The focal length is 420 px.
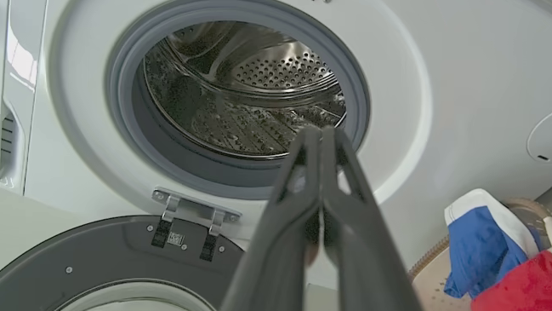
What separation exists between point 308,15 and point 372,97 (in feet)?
0.451

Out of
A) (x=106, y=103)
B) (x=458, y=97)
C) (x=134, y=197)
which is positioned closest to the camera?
(x=458, y=97)

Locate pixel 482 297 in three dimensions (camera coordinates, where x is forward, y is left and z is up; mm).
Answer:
(528, -263, -181)

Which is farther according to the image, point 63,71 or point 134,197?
point 134,197

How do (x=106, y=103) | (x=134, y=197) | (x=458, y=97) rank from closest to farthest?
(x=458, y=97)
(x=106, y=103)
(x=134, y=197)

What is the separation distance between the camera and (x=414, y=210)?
25.25 inches

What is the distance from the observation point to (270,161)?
2.312 ft

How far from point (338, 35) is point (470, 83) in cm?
16.8

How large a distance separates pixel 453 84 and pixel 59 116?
0.501 meters

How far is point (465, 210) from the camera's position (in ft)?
1.832

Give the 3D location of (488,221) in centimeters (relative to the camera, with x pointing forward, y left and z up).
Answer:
(52.6, -27.4, -8.4)

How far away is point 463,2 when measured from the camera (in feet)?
1.323

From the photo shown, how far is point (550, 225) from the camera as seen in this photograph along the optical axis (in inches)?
17.08

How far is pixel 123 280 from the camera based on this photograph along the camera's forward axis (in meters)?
0.616

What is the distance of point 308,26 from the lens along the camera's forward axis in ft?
1.513

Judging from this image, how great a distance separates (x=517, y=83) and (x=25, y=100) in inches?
24.14

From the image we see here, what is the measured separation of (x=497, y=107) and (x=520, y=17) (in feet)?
0.400

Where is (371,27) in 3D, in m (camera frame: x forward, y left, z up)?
(0.452, -0.106, 0.144)

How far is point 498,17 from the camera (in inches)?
16.18

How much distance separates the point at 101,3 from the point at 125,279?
369mm

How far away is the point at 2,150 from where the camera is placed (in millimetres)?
636

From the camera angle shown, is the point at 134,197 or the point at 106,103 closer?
the point at 106,103
